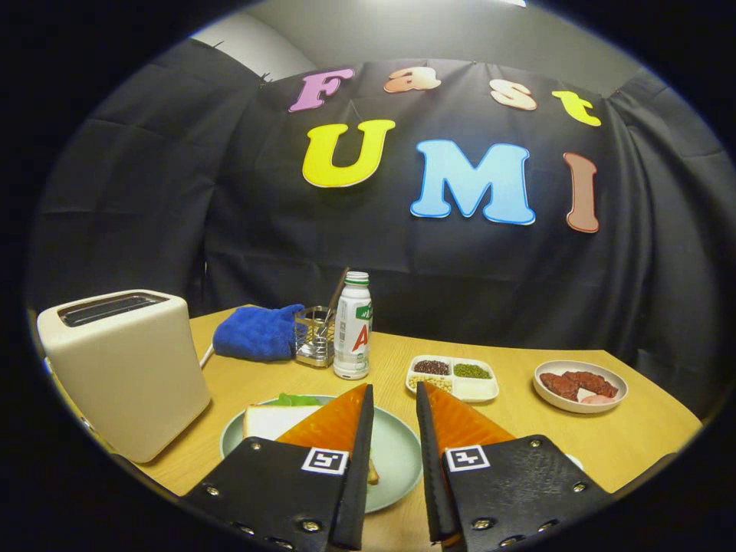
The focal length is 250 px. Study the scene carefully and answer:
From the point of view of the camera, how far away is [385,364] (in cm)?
47.5

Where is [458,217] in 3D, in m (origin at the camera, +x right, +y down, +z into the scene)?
(0.255, -0.195, 0.668)

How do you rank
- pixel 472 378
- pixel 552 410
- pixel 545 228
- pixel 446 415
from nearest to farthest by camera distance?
pixel 446 415, pixel 552 410, pixel 472 378, pixel 545 228

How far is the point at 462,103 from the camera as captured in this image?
642 millimetres

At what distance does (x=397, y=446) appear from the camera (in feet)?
0.72

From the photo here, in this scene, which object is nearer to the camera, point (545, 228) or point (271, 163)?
point (545, 228)

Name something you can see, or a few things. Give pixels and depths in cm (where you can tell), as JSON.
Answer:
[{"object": "cream-coloured boxy toaster", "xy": [129, 368]}, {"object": "round pale-green plate", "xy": [397, 452], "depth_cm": 20.7}, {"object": "white bottle", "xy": [353, 337], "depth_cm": 40.3}]

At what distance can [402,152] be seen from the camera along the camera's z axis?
2.338 feet

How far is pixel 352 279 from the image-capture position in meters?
0.41

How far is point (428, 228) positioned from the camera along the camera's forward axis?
2.281ft

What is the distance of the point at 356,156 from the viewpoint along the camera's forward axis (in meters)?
0.76

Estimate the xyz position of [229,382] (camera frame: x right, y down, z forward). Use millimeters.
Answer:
(-236, 195, 336)

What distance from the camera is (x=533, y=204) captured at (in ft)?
1.95

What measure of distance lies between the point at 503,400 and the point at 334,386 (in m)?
0.28

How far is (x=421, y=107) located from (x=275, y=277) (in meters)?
0.87

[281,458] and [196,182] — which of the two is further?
[196,182]

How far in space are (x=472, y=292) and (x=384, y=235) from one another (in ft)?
1.05

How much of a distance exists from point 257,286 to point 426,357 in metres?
0.67
